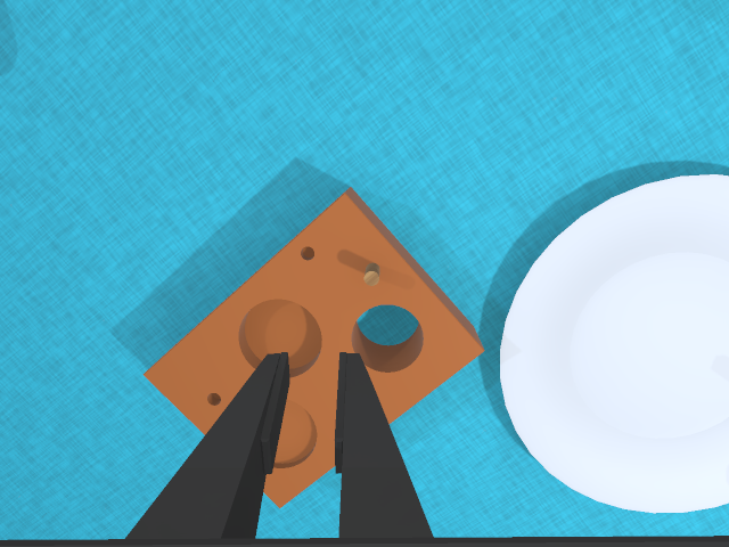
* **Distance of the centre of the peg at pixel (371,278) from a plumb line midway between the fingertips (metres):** 0.02m
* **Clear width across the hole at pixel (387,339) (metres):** 0.04m
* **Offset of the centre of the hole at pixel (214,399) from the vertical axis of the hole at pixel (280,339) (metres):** 0.06m
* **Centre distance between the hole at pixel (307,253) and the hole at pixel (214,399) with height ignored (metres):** 0.11m
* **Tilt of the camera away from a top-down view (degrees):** 14 degrees
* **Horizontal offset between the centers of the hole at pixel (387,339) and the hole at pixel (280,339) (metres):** 0.06m
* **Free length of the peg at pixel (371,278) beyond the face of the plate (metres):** 0.02m
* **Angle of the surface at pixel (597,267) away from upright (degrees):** 70 degrees
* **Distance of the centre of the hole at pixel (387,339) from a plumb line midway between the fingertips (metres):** 0.06m
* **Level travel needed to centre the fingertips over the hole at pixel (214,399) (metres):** 0.13m
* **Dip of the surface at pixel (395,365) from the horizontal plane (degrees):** 89 degrees
